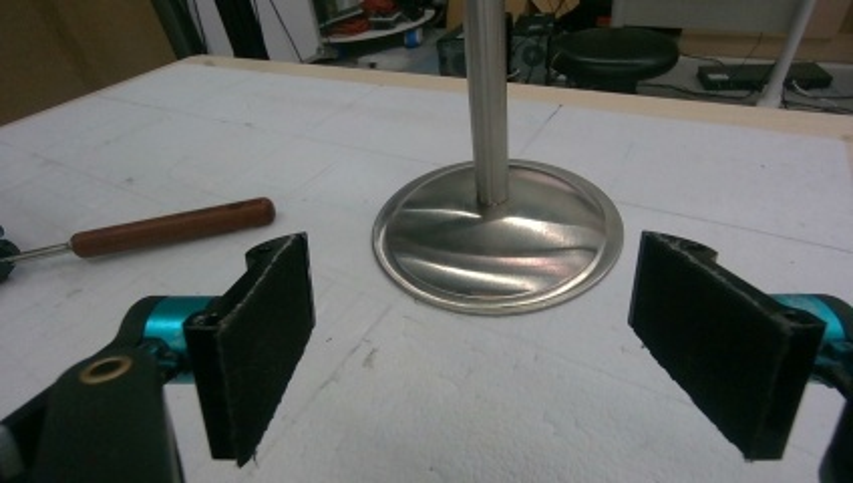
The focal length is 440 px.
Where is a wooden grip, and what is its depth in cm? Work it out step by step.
Location: (190, 226)
Endpoints: (72, 248), (273, 209)
Apparent size = √((273 − 72)² + (248 − 209)²) = 205 px
Physical size ≈ 12.8 cm
Depth = focal length × physical size / apparent size = 440 × 12.8 / 205 = 27.5 cm
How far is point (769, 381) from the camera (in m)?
0.066
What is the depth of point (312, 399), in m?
0.188
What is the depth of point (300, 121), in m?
0.425
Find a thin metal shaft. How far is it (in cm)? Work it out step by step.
Location: (483, 125)
Endpoints: (470, 103), (506, 101)
Apparent size = √((506 − 470)² + (103 − 101)²) = 36 px
Physical size ≈ 1.8 cm
Depth = focal length × physical size / apparent size = 440 × 1.8 / 36 = 22.0 cm
